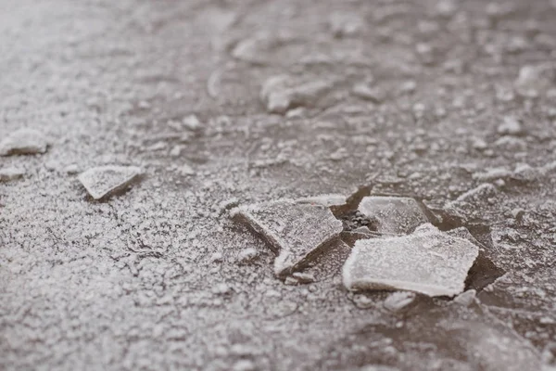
Tip to tip, the large ice shard @ (411,262) measures about 11.6 centimeters.
The true width of the triangular ice fragment @ (291,230) is 9.6 centimeters.
